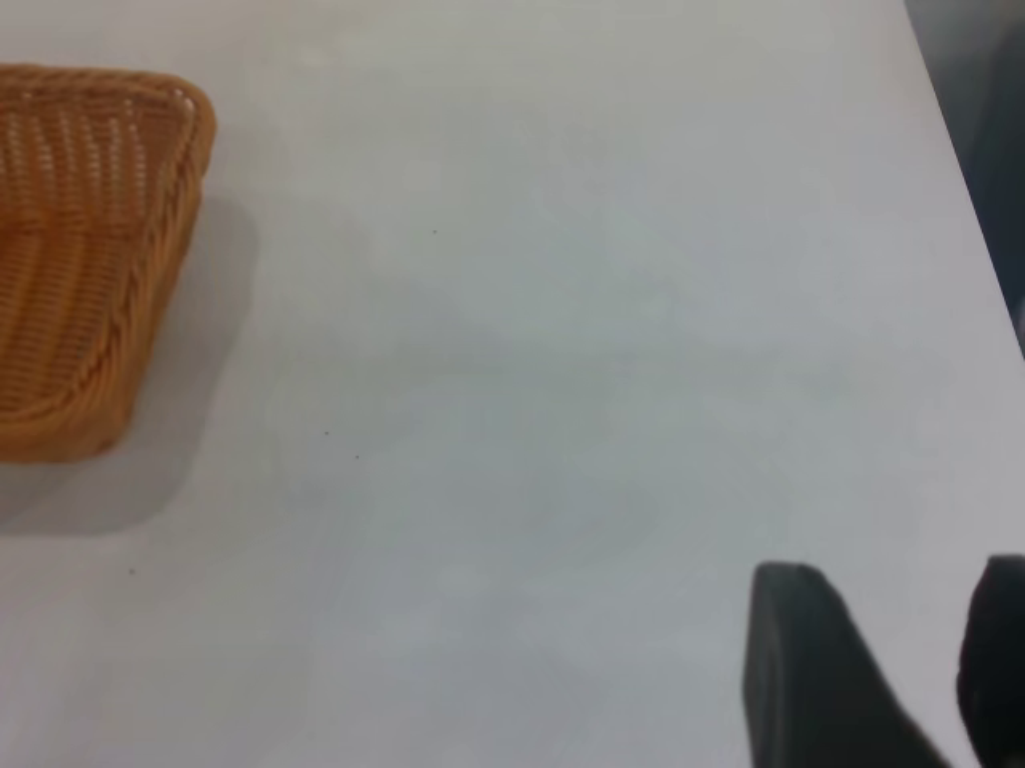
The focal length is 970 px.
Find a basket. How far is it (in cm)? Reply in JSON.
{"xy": [104, 151], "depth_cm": 49.4}
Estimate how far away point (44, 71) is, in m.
0.476
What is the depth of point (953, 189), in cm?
57.4
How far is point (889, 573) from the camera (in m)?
0.448
